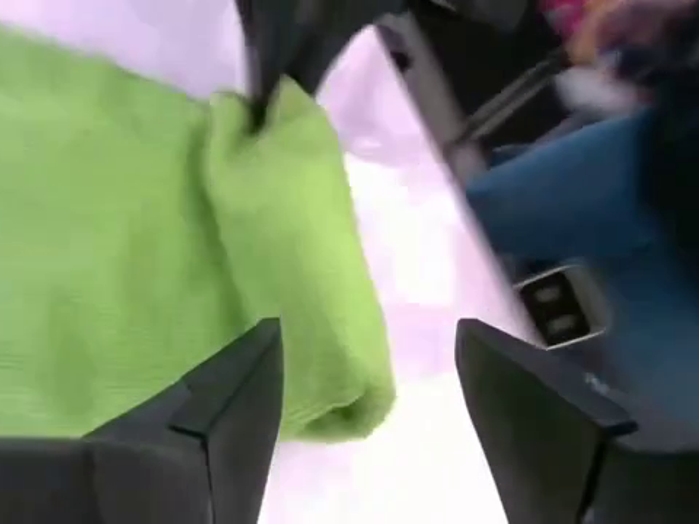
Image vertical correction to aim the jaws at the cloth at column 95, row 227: up
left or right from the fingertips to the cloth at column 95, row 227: left
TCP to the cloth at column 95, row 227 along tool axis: 63 mm
